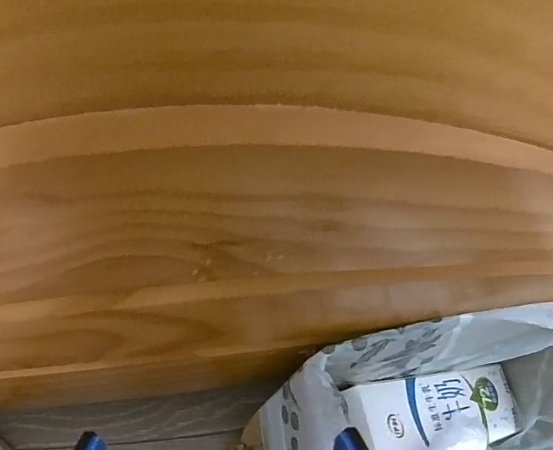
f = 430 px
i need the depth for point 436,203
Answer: 12.7 cm.
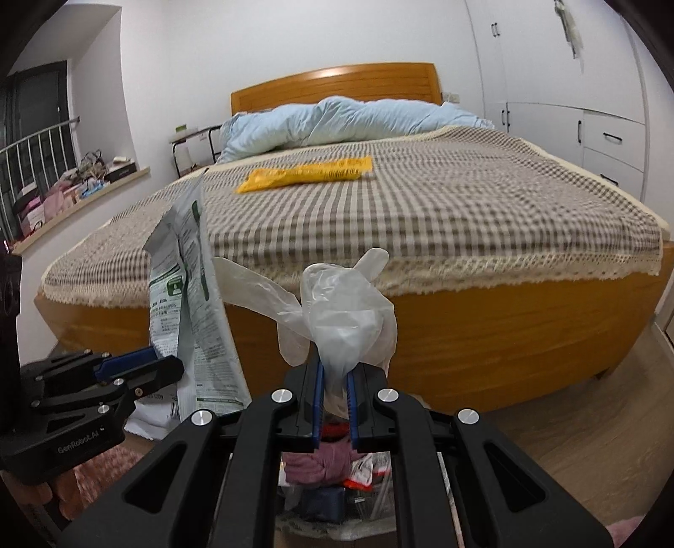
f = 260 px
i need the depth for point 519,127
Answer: 124.9 cm.
